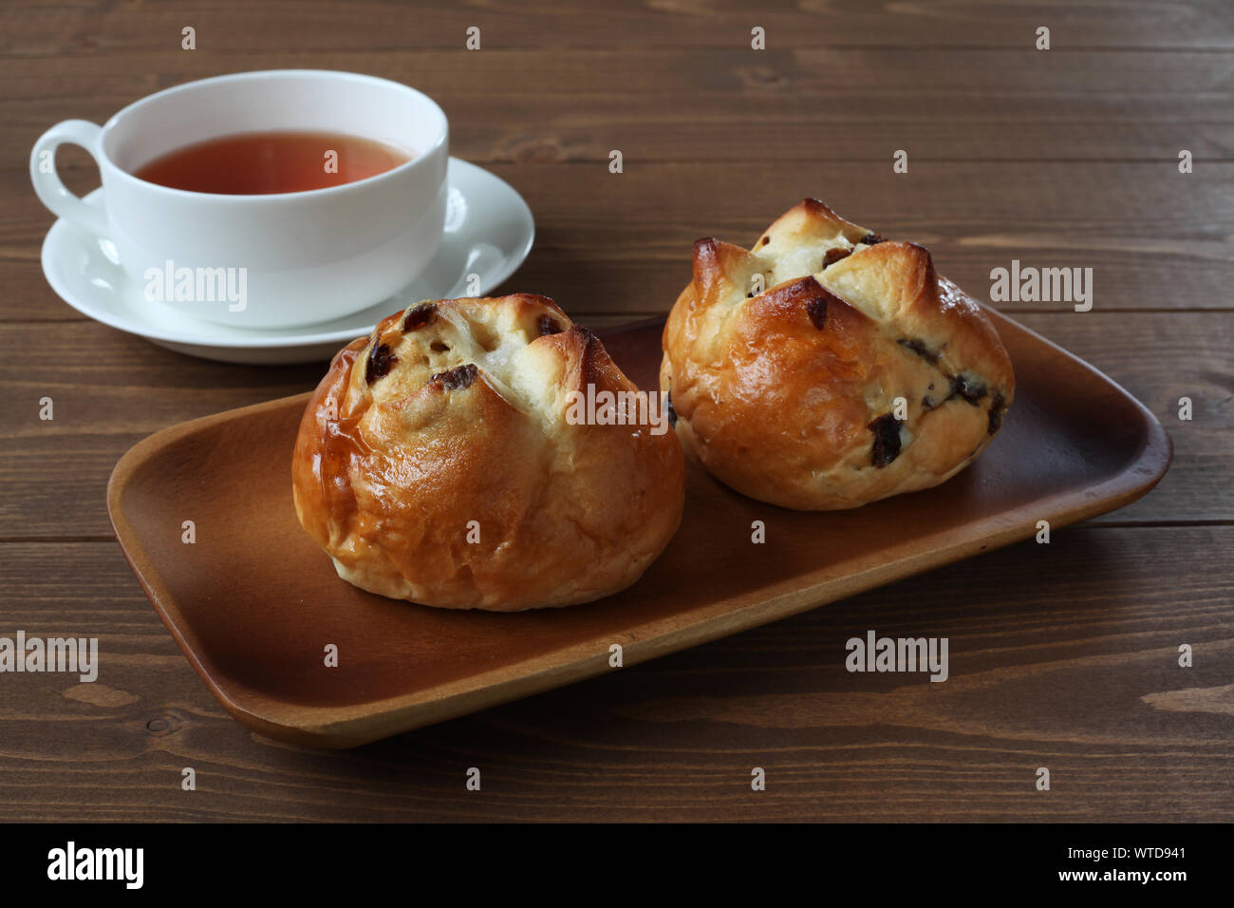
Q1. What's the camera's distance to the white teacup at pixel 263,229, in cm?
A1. roughly 51.9 cm

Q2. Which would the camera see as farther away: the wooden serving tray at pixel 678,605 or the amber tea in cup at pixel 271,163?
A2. the amber tea in cup

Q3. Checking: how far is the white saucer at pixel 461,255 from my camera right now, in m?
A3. roughly 0.580 m

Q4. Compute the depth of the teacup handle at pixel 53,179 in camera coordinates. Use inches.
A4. roughly 21.6 in

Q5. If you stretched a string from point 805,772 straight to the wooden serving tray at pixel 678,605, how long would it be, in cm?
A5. roughly 5.0 cm

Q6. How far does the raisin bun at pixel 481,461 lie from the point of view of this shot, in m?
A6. roughly 0.435 m

